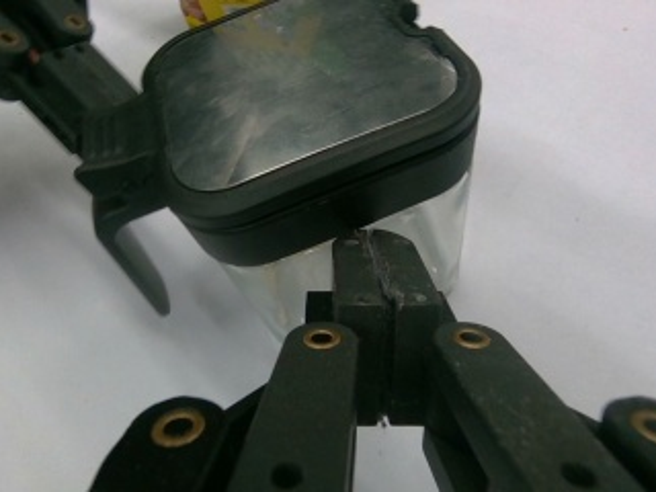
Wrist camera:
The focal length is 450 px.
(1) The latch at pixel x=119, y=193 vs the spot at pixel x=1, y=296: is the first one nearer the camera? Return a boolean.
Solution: True
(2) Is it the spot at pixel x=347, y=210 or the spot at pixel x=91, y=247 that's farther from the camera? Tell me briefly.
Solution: The spot at pixel x=91, y=247 is more distant.
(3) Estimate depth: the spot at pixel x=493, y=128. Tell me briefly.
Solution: Estimated at 202 mm.
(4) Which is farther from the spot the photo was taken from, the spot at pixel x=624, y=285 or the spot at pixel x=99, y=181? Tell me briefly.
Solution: The spot at pixel x=624, y=285 is further.
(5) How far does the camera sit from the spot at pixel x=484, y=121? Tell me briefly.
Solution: The camera is 205 mm from the spot at pixel x=484, y=121.
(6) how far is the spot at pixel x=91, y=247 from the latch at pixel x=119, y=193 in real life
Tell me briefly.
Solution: About 104 mm apart.
